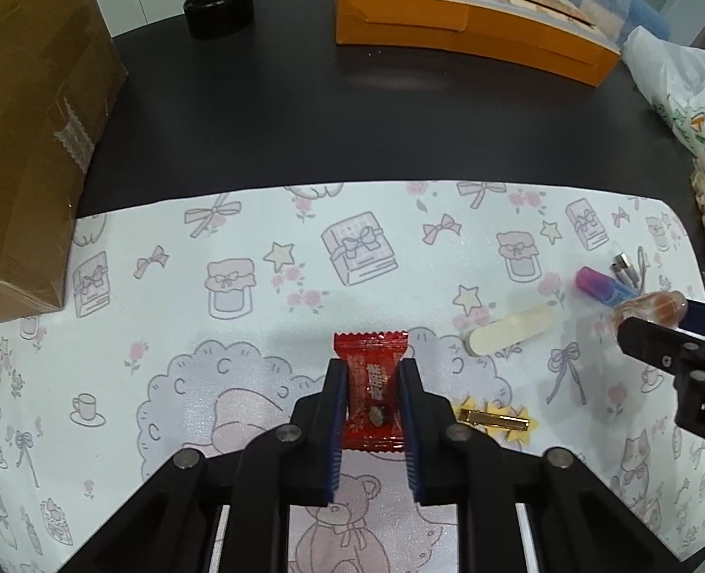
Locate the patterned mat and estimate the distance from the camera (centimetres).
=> <255, 303>, 18.8 cm
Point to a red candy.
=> <371, 392>
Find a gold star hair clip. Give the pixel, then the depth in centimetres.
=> <495, 416>, 16.7 cm
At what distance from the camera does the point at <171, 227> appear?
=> 20.1 cm
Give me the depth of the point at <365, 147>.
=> 22.7 cm
